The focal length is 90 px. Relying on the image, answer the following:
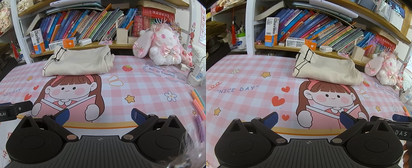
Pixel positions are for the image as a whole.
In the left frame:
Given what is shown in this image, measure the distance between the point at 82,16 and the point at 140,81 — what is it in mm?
391

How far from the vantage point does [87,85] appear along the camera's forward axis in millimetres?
273

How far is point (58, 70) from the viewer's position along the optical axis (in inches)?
11.80

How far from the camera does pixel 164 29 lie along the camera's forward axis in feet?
0.86

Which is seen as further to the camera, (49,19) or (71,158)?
(49,19)

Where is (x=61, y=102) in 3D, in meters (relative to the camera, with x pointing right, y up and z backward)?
(-0.097, -0.041, -0.233)

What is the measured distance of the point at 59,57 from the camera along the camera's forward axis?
13.79 inches

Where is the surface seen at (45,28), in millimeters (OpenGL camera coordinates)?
(-310, 328, -413)

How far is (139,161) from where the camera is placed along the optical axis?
3.4cm

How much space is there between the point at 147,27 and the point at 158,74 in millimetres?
252

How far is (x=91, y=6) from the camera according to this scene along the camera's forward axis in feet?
1.01

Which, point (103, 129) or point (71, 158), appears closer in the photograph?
point (71, 158)

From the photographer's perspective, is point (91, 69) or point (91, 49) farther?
point (91, 49)

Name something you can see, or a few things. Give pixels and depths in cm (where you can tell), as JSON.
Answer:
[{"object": "power strip", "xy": [196, 76]}, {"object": "pink plush rabbit", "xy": [162, 45], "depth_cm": 28.2}]

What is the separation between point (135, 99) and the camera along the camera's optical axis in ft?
0.73

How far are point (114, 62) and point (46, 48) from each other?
0.38 m

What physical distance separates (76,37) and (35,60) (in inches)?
12.47

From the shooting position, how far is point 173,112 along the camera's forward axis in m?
0.18
